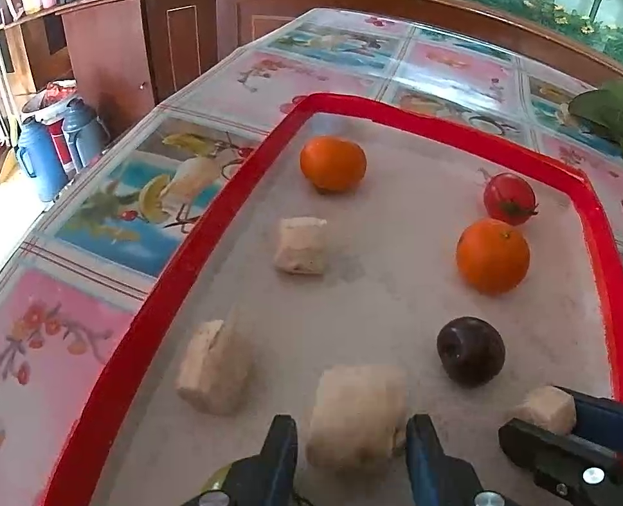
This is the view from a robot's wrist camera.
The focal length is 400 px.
**Question:** Is the spot at column 307, row 388 more remote from the camera than the spot at column 510, row 153? Yes or no?
**Answer:** No

**Question:** So how far away from us is the spot at column 579, row 505 in this picture? Measure in meters. Reply in plain English.
**Answer:** Roughly 0.07m.

**Question:** Estimate the true distance between the spot at column 204, row 159 and the spot at column 307, row 388. Measure in meters. Reply in plain English.
**Answer:** Around 0.16m, point to point.

**Question:** Say which is nearer to the lens: the spot at column 204, row 159 or the spot at column 315, row 240. Reply in plain English.
**Answer:** The spot at column 315, row 240 is closer to the camera.

**Question:** Given 0.3m, is the spot at column 419, row 280 nearer the camera than that? Yes or no?
**Answer:** Yes

**Question:** How far does the camera sit from the spot at column 472, row 482? Measure in meters. Reply in plain English.
**Answer:** The depth is 0.07m.

**Question:** The spot at column 510, row 153 from the spot at column 419, row 280, distance? Measure in meters. Reply in plain English.
**Answer:** Approximately 0.12m.

**Question:** I'd like to know the distance between the spot at column 472, row 482 and the spot at column 579, row 505. Measure in meters. Reply in plain English.
**Answer:** About 0.04m.

